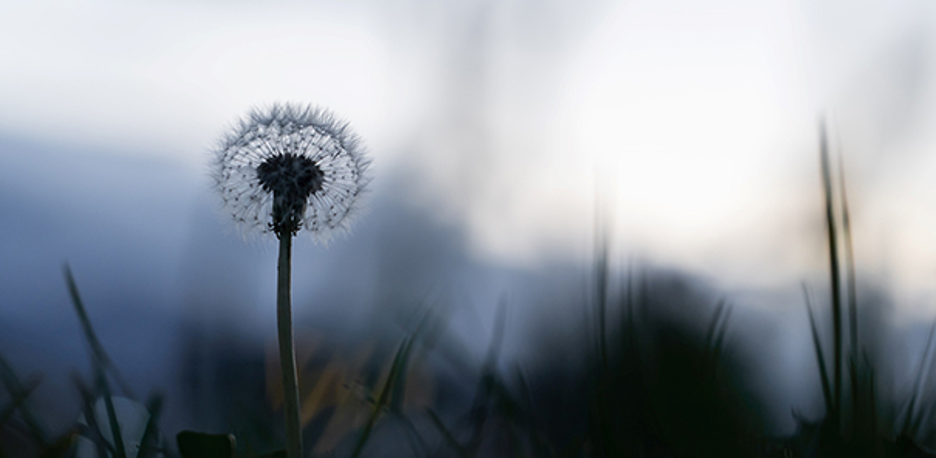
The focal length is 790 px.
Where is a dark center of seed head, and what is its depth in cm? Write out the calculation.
Position in the image: (290, 187)
Edges: (285, 231), (293, 155)
Apparent span = √((293 − 285)² + (231 − 155)²) = 76 px
Real span ≈ 2.2 cm
Depth = focal length × real span ÷ apparent span = 790 × 2.2 ÷ 76 = 22.9 cm
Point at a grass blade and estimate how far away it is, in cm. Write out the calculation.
Position in the image: (819, 356)
Edges: (805, 285), (830, 413)
Apparent span = √((830 − 805)² + (413 − 285)²) = 130 px
Real span ≈ 3.3 cm
Depth = focal length × real span ÷ apparent span = 790 × 3.3 ÷ 130 = 20.1 cm
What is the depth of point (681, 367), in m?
0.211
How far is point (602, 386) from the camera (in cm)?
20.7
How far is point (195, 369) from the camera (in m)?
0.293
